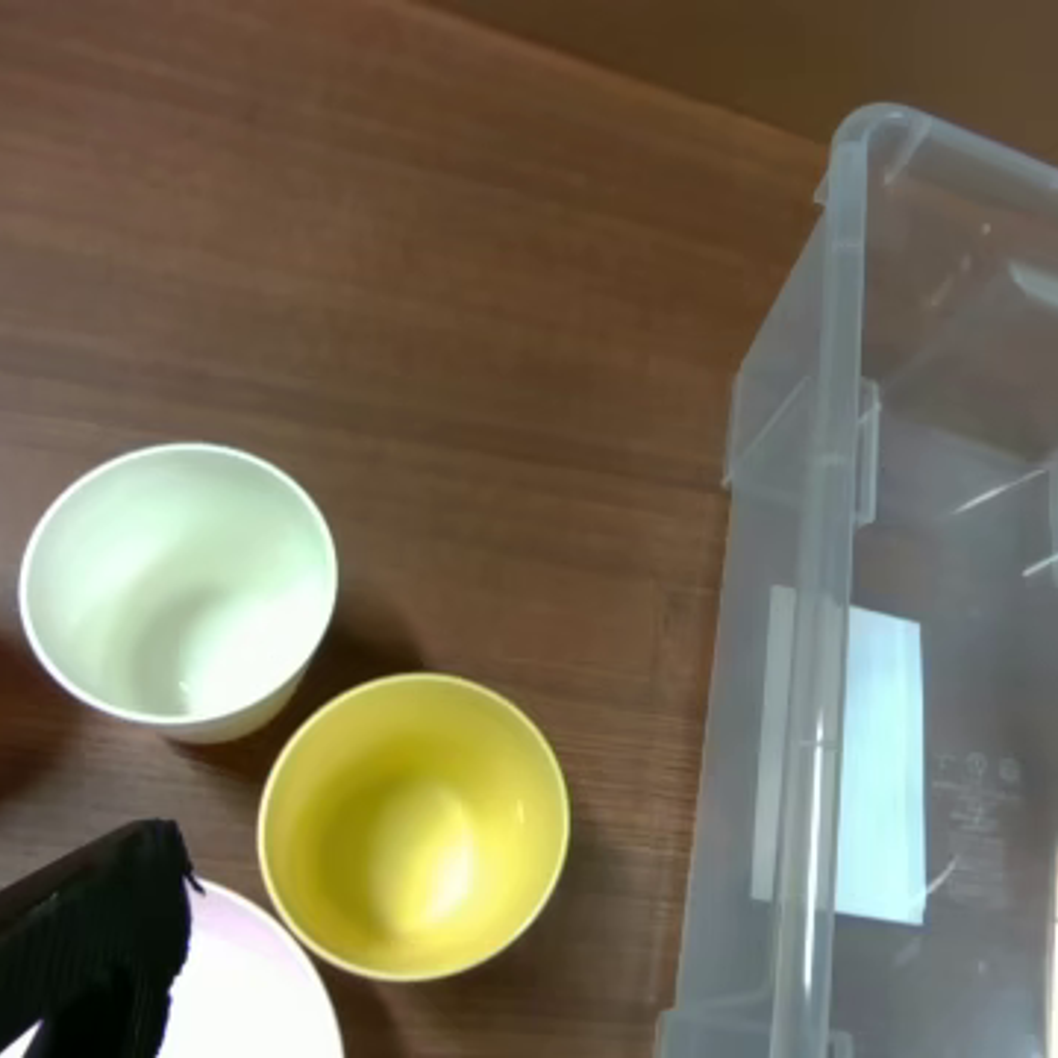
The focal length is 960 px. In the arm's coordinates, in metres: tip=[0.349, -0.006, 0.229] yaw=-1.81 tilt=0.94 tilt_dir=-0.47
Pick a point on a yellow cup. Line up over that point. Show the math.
Yellow cup: at (418, 806)
Spot straight below the gripper: (436, 941)
Gap right in the image ~ -0.006 m
Gap up in the image ~ 0.042 m
Image right, in the arm's axes = (cos(yaw), sin(yaw)) = (cos(-1.81), sin(-1.81)) = (-0.237, -0.972)
Image up, in the arm's axes = (-sin(yaw), cos(yaw)) = (0.972, -0.237)
Move = gap right * image right + gap up * image up = -0.006 * (-0.237, -0.972) + 0.042 * (0.972, -0.237) = (0.042, -0.004) m
Target = tip + move = (0.349, -0.006) + (0.042, -0.004) = (0.391, -0.010) m
Length of the move = sqrt(0.042**2 + (-0.004)**2) = 0.042 m
Lined up to begin with (within 0.02 m)? 0.042 >= 0.02, so no
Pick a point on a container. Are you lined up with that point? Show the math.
Container: at (953, 730)
Spot straight below the gripper: (436, 941)
Gap right in the image ~ 0.205 m
Gap up in the image ~ 0.084 m
Image right, in the arm's axes = (cos(yaw), sin(yaw)) = (cos(-1.81), sin(-1.81)) = (-0.237, -0.972)
Image up, in the arm's axes = (-sin(yaw), cos(yaw)) = (0.972, -0.237)
Move = gap right * image right + gap up * image up = 0.205 * (-0.237, -0.972) + 0.084 * (0.972, -0.237) = (0.033, -0.219) m
Target = tip + move = (0.349, -0.006) + (0.033, -0.219) = (0.382, -0.225) m
Length of the move = sqrt(0.033**2 + (-0.219)**2) = 0.221 m
Lined up (within 0.02 m)? 0.221 >= 0.02, so no
